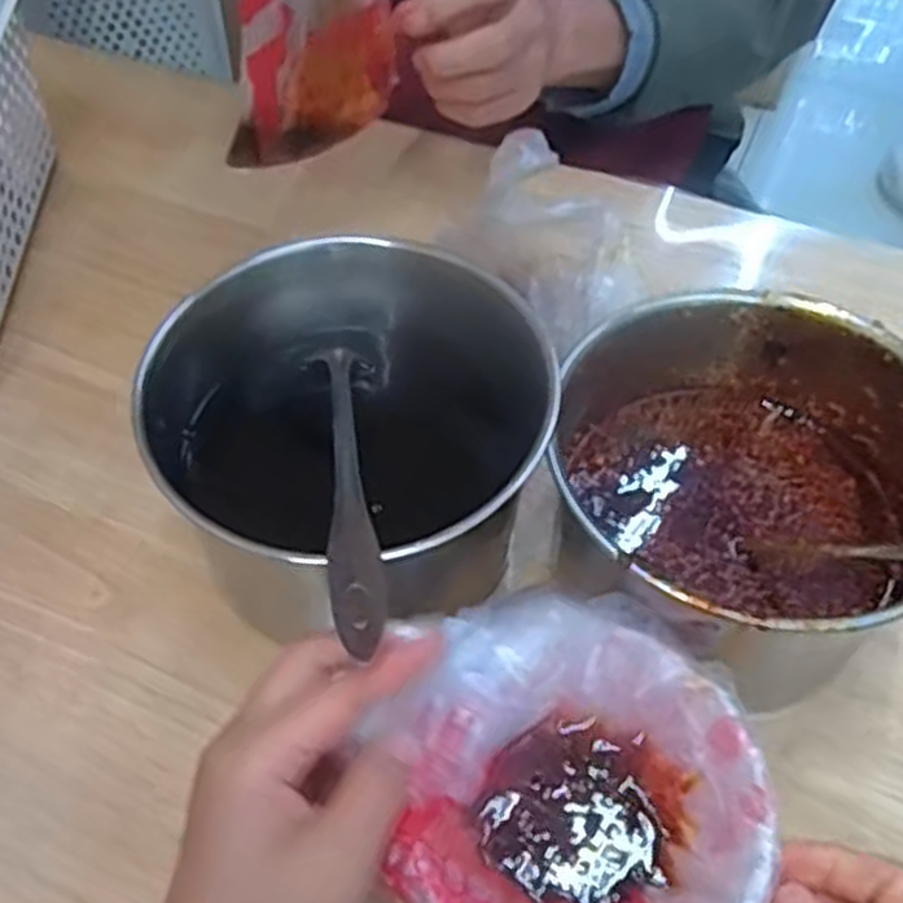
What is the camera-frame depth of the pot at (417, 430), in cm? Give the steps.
Opposite edges: (130, 420), (555, 420)
True size across the line of sight ≈ 19.5 cm
Size in the image = 555 − 130 = 425 px
Focal length ≈ 930 px
Depth = focal length × true size / size in the image = 930 × 19.5 / 425 = 42.7 cm
